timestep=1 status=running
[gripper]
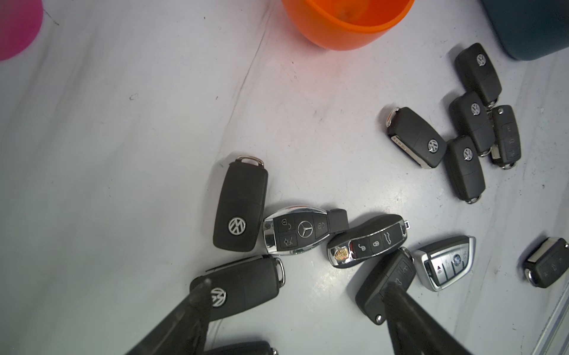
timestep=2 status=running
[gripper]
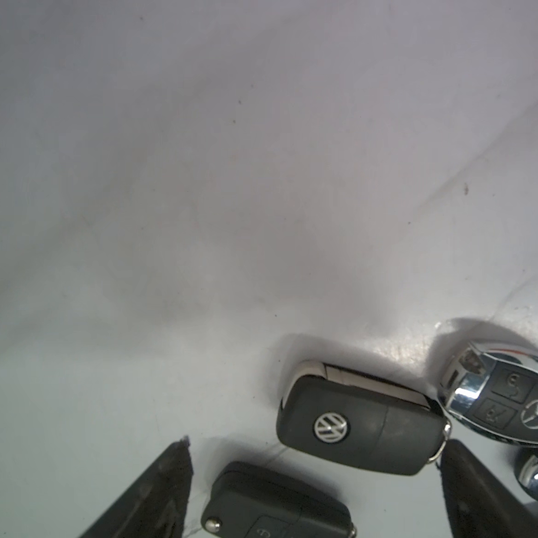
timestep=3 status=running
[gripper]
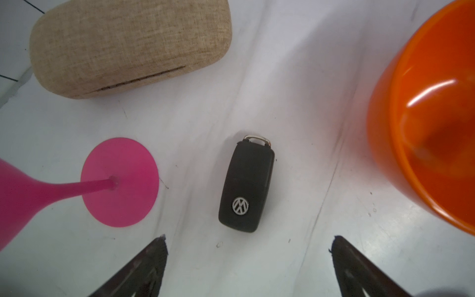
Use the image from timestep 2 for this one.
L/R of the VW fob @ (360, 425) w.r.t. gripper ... right
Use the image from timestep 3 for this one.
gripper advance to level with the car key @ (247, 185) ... 4 cm
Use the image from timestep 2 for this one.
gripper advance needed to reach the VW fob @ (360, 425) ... 2 cm
